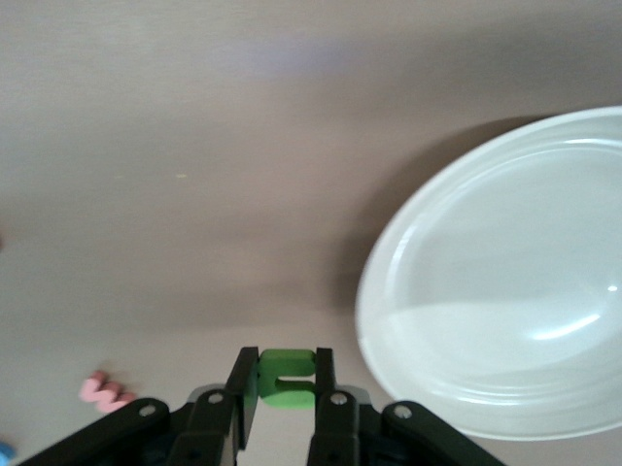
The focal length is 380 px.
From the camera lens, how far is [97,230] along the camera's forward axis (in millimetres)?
210

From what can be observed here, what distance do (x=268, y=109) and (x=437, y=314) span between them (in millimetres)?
145

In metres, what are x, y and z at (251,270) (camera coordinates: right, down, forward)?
(-0.036, 0.021, 0.215)

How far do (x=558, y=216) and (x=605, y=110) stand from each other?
56 millimetres

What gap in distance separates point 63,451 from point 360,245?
0.488ft

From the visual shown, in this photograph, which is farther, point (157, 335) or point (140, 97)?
point (157, 335)

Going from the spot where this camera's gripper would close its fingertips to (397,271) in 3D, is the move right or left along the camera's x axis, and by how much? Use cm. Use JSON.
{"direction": "right", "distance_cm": 5.5}

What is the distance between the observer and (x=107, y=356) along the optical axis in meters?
0.256

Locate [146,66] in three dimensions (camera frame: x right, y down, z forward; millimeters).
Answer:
(-76, -76, 169)

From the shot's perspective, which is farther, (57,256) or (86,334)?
(86,334)

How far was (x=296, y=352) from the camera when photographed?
150 mm

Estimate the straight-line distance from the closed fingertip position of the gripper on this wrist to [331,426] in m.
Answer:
0.063

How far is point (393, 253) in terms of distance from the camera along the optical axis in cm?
18.8

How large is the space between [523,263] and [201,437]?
0.178 m

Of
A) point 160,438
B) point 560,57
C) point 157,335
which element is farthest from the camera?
point 157,335

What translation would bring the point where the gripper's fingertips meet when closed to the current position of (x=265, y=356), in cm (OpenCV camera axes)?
(-0.8, -1.1, -1.5)

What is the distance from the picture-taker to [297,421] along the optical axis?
0.275m

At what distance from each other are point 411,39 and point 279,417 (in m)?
0.255

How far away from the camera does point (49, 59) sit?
170 mm

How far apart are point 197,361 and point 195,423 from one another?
15.7 cm

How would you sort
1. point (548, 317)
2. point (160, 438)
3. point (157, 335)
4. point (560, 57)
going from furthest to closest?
point (157, 335) > point (548, 317) > point (560, 57) > point (160, 438)

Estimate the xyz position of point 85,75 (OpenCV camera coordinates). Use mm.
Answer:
(-106, -74, 172)

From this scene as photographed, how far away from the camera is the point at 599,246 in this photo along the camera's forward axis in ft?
0.625

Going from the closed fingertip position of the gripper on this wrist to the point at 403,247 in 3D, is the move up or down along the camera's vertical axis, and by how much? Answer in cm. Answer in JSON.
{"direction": "up", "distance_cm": 5.3}

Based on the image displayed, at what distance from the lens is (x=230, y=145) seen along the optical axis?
183 mm

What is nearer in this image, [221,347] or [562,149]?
[562,149]

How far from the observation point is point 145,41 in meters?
0.164
